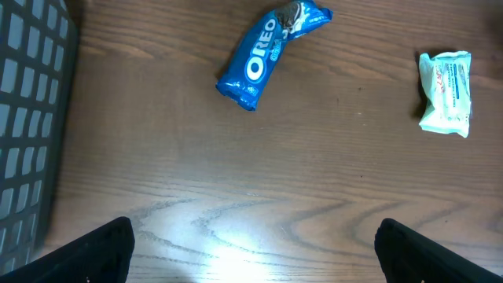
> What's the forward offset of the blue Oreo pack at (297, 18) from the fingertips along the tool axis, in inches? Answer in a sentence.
The forward distance from the fingertips along the approach axis to the blue Oreo pack at (297, 18) is 11 in.
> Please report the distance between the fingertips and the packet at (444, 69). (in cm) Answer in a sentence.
The distance separating the packet at (444, 69) from the fingertips is 41 cm.
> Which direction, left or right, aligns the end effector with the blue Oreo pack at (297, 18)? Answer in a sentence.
In this image, the blue Oreo pack at (297, 18) sits on the gripper's right.
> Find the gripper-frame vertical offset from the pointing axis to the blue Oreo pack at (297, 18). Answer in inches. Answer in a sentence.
The TCP, moving up or down in the gripper's own frame to center on the blue Oreo pack at (297, 18), needs to go 3 in up.
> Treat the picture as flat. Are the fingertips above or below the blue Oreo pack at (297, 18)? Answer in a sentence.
In the picture, the fingertips are below the blue Oreo pack at (297, 18).
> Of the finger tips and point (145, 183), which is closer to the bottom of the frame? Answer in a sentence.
The finger tips are closer to the bottom edge than point (145, 183).
